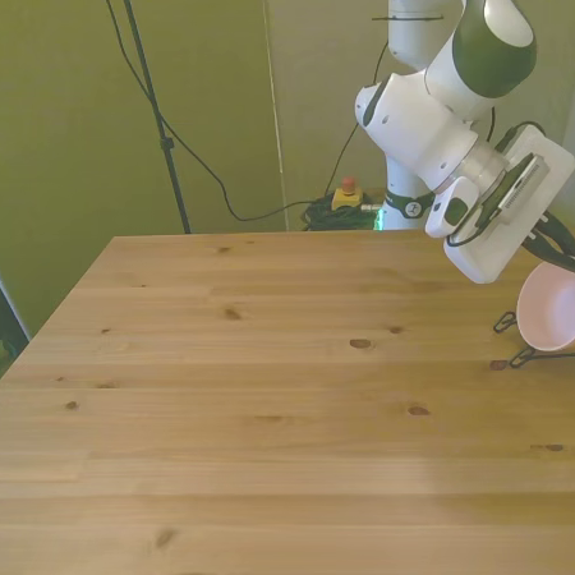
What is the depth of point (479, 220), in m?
0.609
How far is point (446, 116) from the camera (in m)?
0.592
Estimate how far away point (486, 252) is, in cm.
61.1
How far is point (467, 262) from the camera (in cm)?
60.4
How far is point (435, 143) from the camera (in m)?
0.585
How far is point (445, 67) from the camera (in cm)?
58.8
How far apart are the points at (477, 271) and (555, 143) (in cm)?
18.8
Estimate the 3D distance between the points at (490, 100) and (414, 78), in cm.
10.0
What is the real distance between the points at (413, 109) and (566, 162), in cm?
20.7
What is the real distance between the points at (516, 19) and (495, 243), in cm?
24.8
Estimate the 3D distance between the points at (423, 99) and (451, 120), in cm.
4.2
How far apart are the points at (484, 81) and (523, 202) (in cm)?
15.4
